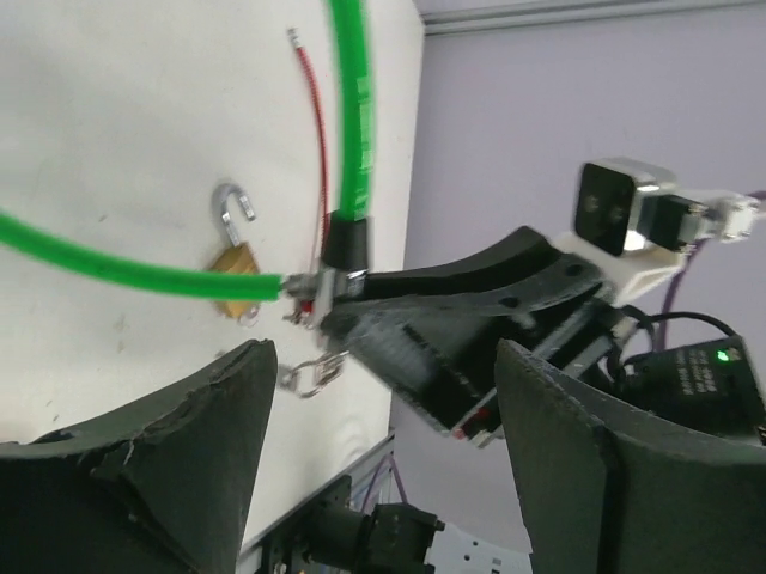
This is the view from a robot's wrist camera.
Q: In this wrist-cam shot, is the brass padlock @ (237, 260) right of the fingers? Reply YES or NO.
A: NO
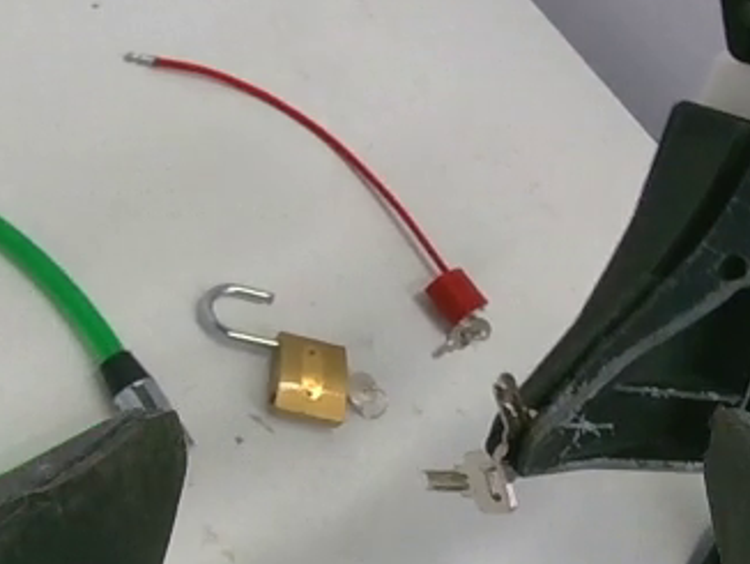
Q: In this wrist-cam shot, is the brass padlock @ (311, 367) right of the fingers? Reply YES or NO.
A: NO
